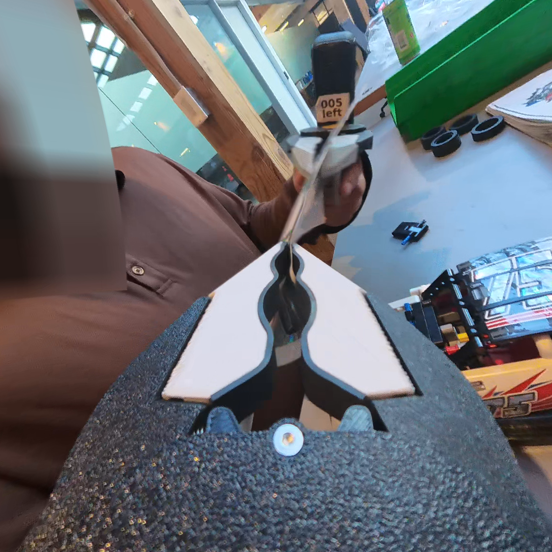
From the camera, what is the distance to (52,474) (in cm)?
23.1

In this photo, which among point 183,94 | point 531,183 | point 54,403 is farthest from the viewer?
point 183,94

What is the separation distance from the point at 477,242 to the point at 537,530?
1.036ft

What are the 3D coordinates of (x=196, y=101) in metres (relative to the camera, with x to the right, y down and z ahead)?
(-0.278, -0.623, 0.938)

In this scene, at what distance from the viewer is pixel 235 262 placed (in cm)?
39.8

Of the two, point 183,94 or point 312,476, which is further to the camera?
point 183,94

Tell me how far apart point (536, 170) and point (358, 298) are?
0.371m

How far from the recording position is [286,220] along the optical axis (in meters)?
0.425

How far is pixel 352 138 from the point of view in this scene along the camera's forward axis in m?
0.247

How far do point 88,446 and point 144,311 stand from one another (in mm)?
257

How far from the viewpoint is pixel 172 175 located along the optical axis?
1.391 ft

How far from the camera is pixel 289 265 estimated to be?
0.130 metres

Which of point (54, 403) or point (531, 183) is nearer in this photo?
point (54, 403)

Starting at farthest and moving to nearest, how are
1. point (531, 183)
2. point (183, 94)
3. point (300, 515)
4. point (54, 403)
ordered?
point (183, 94), point (531, 183), point (54, 403), point (300, 515)

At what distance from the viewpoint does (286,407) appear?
334 mm

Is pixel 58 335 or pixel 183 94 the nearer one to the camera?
pixel 58 335

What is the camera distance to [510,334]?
0.148 metres

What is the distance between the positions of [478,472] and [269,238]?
0.438 metres

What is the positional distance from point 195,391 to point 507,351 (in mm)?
196

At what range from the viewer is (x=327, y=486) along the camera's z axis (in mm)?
46

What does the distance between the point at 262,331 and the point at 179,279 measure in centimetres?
27.8

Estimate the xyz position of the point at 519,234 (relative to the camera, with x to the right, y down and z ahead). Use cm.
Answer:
(25.4, -4.4, 25.7)

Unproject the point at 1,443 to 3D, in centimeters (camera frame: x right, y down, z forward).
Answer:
(-21.5, 13.1, 22.2)
